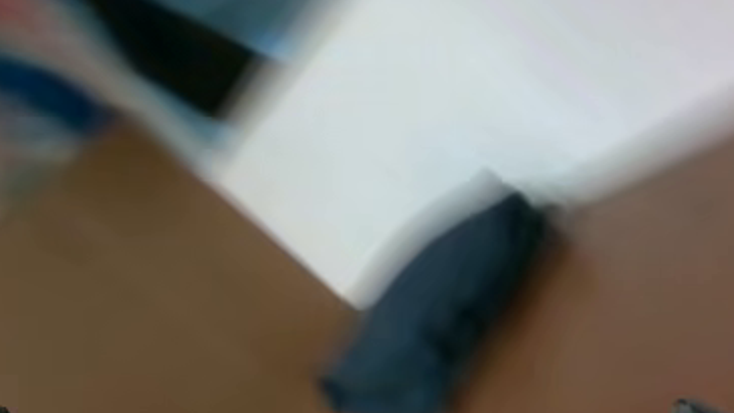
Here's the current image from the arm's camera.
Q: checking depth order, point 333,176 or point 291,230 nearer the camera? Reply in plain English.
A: For point 333,176 versus point 291,230, closer to the camera is point 333,176.
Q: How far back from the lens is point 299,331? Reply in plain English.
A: From where the picture was taken, point 299,331 is about 109.7 cm away.
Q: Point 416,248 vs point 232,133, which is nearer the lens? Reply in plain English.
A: Looking at point 416,248 and point 232,133, the camera sits closer to point 416,248.
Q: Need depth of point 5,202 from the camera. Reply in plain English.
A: Measured from the camera, point 5,202 is 96.0 cm away.
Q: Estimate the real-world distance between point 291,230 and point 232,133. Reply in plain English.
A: distance from point 291,230 to point 232,133 is roughly 19.9 cm
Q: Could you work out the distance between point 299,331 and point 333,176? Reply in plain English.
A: The distance separating point 299,331 and point 333,176 is roughly 30.1 cm.
